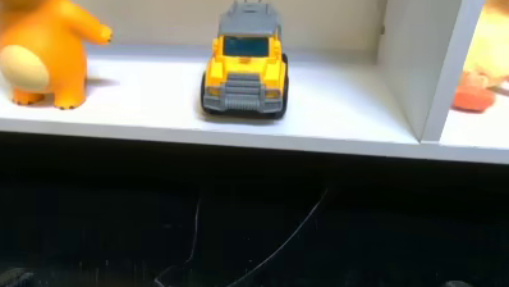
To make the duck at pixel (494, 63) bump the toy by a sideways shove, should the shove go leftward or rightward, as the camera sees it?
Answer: leftward
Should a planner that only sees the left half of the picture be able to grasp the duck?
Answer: no
